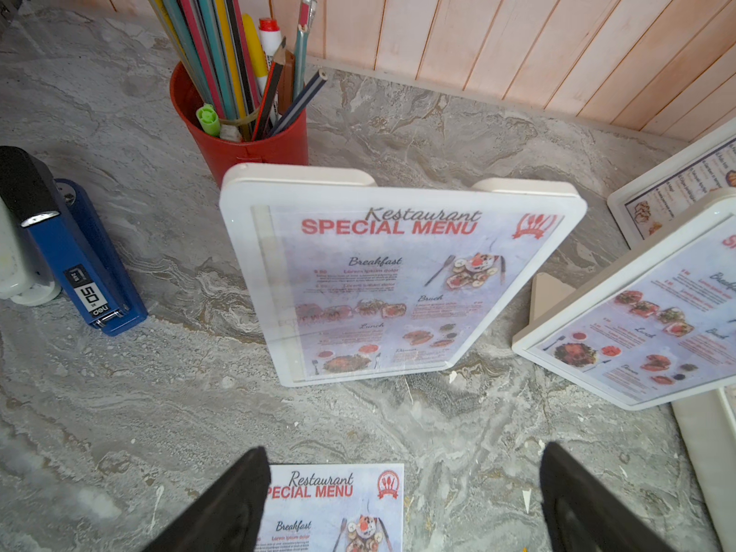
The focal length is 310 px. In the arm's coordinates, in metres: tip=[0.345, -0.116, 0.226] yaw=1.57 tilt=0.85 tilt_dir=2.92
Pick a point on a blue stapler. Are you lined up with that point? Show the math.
Blue stapler: pixel (50, 208)
Going straight down, the gripper lands at: (350, 422)
Offset right in the image ≈ -0.238 m
Offset up in the image ≈ 0.149 m
Image right, in the arm's axes = (cos(yaw), sin(yaw)) = (cos(1.57), sin(1.57)) = (0.001, 1.000)
Image up, in the arm's axes = (-sin(yaw), cos(yaw)) = (-1.000, 0.001)
Move = offset right × image right + offset up × image up = -0.238 × (0.001, 1.000) + 0.149 × (-1.000, 0.001) = (-0.149, -0.238) m
New position = tip + move = (0.345, -0.116) + (-0.149, -0.238) = (0.196, -0.354) m
Distance to move = √((-0.149)² + (-0.238)²) = 0.281 m
Lined up (within 0.02 m)? 0.281 ≥ 0.02, so no
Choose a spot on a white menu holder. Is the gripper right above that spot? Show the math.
White menu holder: pixel (382, 274)
Going straight down, the gripper lands at: (350, 422)
Offset right in the image ≈ 0.001 m
Offset up in the image ≈ 0.076 m
Image right, in the arm's axes = (cos(yaw), sin(yaw)) = (cos(1.57), sin(1.57)) = (0.001, 1.000)
Image up, in the arm's axes = (-sin(yaw), cos(yaw)) = (-1.000, 0.001)
Move = offset right × image right + offset up × image up = 0.001 × (0.001, 1.000) + 0.076 × (-1.000, 0.001) = (-0.076, 0.001) m
New position = tip + move = (0.345, -0.116) + (-0.076, 0.001) = (0.269, -0.115) m
Distance to move = √((-0.076)² + 0.001²) = 0.076 m
Lined up (within 0.02 m)? 0.076 ≥ 0.02, so no
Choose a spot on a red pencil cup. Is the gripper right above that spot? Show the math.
Red pencil cup: pixel (284, 150)
Going straight down, the gripper lands at: (350, 422)
Offset right in the image ≈ -0.069 m
Offset up in the image ≈ 0.192 m
Image right, in the arm's axes = (cos(yaw), sin(yaw)) = (cos(1.57), sin(1.57)) = (0.001, 1.000)
Image up, in the arm's axes = (-sin(yaw), cos(yaw)) = (-1.000, 0.001)
Move = offset right × image right + offset up × image up = -0.069 × (0.001, 1.000) + 0.192 × (-1.000, 0.001) = (-0.192, -0.069) m
New position = tip + move = (0.345, -0.116) + (-0.192, -0.069) = (0.153, -0.185) m
Distance to move = √((-0.192)² + (-0.069)²) = 0.204 m
Lined up (within 0.02 m)? 0.204 ≥ 0.02, so no
